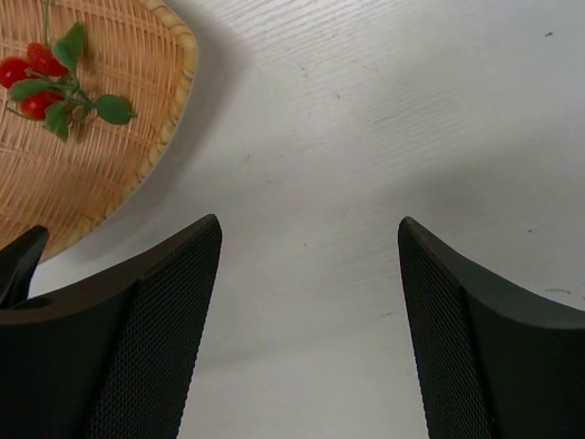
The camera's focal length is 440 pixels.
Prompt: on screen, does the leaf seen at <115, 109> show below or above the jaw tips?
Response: above

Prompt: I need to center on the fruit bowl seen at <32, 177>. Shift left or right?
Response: left

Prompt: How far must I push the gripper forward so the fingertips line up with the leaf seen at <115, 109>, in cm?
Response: 14.4 cm

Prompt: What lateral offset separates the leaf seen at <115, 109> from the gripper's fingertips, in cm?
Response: 14.1 cm left

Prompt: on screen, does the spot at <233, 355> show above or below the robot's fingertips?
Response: below

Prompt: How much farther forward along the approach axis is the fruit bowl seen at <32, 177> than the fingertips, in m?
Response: 0.119 m

